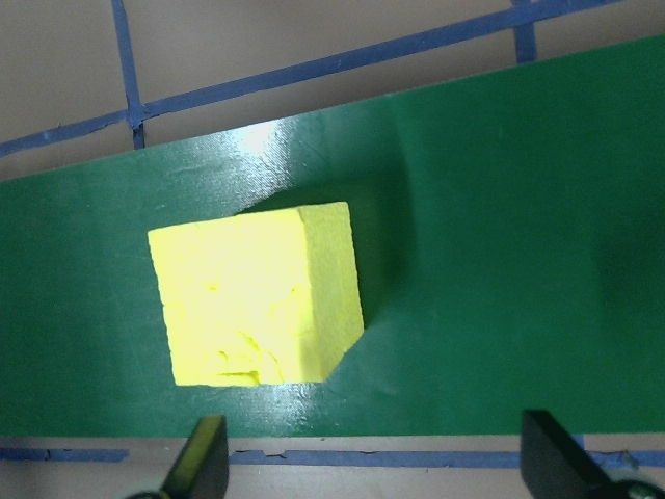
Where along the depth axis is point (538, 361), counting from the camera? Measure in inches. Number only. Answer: 7.7
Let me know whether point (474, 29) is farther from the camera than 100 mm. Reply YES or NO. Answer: YES.
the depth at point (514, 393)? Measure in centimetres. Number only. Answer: 19.9
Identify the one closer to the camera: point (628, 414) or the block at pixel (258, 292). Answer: block at pixel (258, 292)
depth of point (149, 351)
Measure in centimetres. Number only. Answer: 25.2
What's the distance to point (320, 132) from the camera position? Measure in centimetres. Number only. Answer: 21.2
